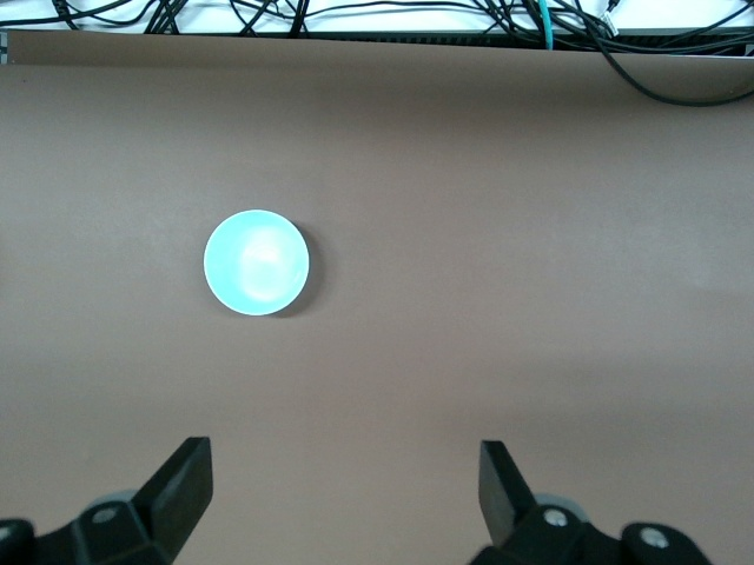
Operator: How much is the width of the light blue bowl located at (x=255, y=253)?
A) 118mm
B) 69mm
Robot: A
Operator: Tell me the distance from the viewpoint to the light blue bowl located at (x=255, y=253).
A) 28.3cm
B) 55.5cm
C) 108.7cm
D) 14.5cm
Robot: B
